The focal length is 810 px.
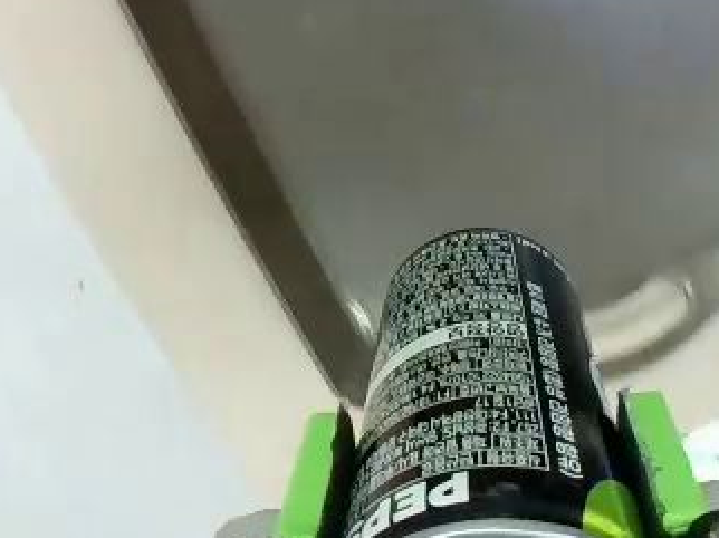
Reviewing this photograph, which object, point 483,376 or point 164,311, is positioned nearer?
point 483,376

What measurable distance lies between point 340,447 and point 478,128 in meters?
0.248

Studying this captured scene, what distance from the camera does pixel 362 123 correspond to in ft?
1.192

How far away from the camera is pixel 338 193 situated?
38.5 centimetres

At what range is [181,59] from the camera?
0.341m

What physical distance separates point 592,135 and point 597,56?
38 millimetres

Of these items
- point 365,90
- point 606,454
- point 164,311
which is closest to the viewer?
point 606,454

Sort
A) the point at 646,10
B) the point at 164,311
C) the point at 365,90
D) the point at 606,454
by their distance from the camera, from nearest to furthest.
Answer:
1. the point at 606,454
2. the point at 646,10
3. the point at 365,90
4. the point at 164,311

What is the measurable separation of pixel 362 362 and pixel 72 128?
0.194 m

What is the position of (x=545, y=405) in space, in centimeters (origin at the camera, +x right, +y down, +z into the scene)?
(2.9, 2.2, 12.6)

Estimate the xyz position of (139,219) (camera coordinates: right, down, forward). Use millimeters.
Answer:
(-112, -24, 403)

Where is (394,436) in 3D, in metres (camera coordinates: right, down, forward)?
(0.005, 0.027, 0.128)

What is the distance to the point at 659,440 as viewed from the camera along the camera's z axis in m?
0.122

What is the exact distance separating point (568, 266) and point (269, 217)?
5.89 inches

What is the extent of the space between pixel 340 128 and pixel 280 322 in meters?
0.117

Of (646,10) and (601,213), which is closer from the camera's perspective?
(646,10)

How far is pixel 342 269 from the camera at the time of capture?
0.409 metres

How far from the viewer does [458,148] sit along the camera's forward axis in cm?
36.7

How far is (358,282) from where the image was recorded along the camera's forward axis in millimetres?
412

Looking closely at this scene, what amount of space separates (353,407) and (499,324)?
29.7 cm

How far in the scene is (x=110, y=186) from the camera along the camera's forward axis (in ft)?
1.289

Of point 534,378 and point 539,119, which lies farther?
point 539,119

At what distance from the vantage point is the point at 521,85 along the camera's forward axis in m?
0.347
